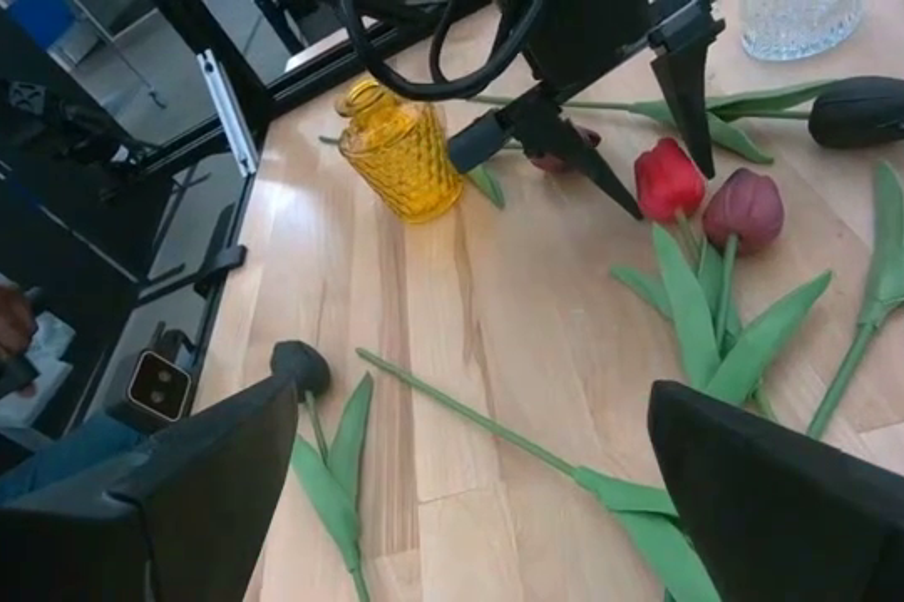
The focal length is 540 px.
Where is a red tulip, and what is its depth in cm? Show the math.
Location: (670, 186)
Opposite edges: (650, 150), (681, 212)
Apparent size = √((681 − 650)² + (212 − 150)²) = 69 px
Physical size ≈ 3.8 cm
Distance from the camera = focal length × physical size / apparent size = 540 × 3.8 / 69 = 29.7 cm
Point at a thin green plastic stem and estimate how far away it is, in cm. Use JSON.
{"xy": [734, 239], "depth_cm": 25.4}
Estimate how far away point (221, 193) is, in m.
2.760
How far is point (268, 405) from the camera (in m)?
0.089
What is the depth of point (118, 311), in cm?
235.9
